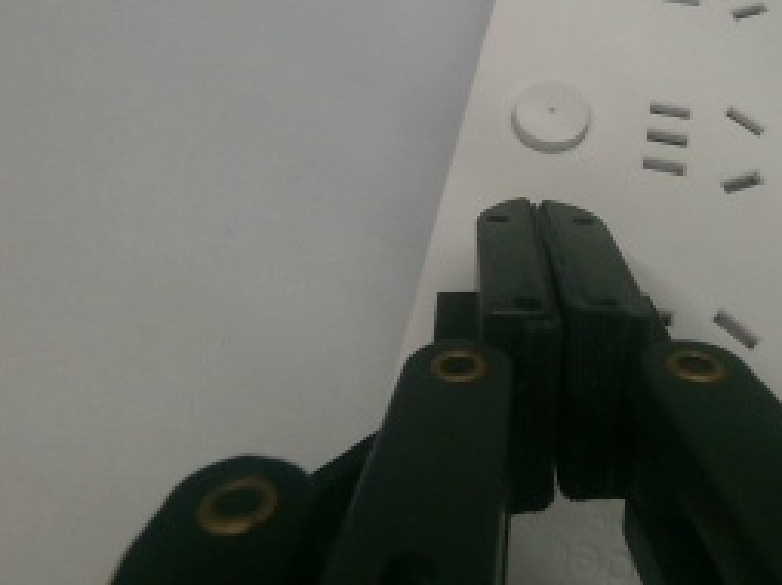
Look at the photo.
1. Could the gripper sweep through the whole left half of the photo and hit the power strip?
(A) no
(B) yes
A
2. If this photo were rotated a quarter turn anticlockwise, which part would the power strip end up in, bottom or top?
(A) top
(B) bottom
A
